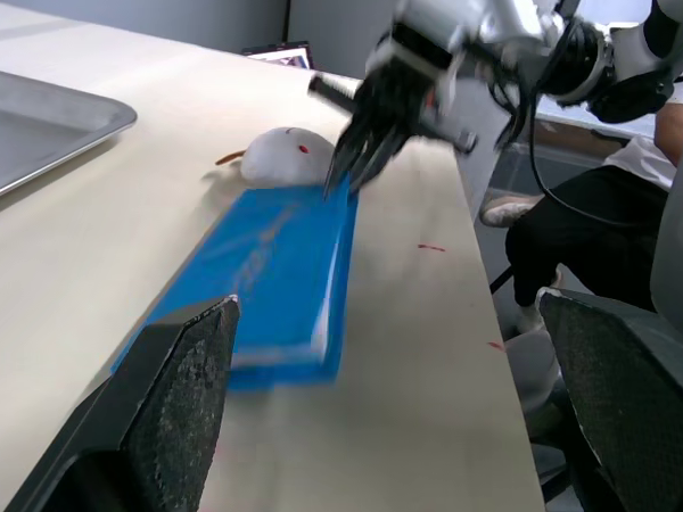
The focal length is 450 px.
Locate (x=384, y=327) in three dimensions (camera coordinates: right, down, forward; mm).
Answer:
(23, 38, 239)

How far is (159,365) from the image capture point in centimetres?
6.7

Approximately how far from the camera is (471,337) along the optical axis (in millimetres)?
244

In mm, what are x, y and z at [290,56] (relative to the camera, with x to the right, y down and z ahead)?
(-123, -485, 1090)

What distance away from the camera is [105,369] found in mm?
188

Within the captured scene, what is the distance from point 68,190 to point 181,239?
0.099m

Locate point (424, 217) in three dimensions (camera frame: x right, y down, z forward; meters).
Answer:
(0.065, -0.030, 0.354)

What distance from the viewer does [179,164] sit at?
0.362m

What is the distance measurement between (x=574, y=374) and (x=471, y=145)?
9.13 inches

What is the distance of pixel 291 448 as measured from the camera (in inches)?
6.81

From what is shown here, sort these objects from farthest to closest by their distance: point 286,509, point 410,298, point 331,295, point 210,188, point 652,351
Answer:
1. point 210,188
2. point 410,298
3. point 331,295
4. point 286,509
5. point 652,351

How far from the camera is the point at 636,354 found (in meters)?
0.069

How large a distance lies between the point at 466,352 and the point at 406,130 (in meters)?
0.143

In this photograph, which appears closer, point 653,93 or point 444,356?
point 444,356

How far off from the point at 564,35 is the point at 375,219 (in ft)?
0.692

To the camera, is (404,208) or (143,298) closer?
(143,298)

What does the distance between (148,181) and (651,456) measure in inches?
13.27

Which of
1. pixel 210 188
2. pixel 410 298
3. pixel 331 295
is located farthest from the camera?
pixel 210 188

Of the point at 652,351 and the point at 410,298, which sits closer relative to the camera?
the point at 652,351

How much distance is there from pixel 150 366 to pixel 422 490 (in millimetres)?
138

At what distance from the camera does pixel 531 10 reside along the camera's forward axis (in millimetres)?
326

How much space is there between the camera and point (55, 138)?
0.366 metres

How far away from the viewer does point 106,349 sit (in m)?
0.197
